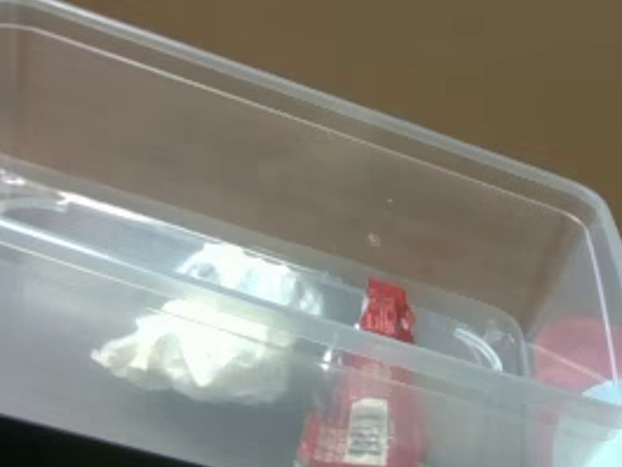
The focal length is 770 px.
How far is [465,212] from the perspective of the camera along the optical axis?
393 mm

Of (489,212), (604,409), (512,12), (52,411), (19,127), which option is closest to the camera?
(604,409)

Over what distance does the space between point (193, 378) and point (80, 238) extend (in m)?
0.171

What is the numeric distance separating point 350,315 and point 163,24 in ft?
0.982

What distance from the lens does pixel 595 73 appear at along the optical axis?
0.552 meters

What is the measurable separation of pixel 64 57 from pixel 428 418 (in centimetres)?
26.5

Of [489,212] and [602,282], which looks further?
[489,212]

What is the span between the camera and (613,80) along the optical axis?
0.552 m

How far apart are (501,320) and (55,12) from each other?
0.890 ft

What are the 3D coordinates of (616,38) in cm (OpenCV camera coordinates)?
(22.4, -14.6, 53.7)

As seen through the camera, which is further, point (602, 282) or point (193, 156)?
point (193, 156)

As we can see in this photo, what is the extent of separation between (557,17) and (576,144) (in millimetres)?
101

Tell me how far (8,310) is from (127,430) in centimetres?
5.8

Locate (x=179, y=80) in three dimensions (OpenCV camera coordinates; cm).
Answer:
(-6.1, -7.4, 39.9)

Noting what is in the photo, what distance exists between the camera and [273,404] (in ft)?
0.850

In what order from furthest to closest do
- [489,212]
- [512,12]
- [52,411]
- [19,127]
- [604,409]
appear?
1. [512,12]
2. [19,127]
3. [489,212]
4. [52,411]
5. [604,409]

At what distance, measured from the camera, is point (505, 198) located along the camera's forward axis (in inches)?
15.07

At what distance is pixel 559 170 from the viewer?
0.593 m

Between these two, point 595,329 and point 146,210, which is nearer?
point 595,329

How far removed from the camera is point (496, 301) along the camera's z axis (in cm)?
41.6

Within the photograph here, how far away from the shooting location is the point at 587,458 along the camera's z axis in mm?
240

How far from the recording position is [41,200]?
0.430 meters

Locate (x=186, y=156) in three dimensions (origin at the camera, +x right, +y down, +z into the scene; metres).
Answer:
(-0.061, -0.039, 0.419)
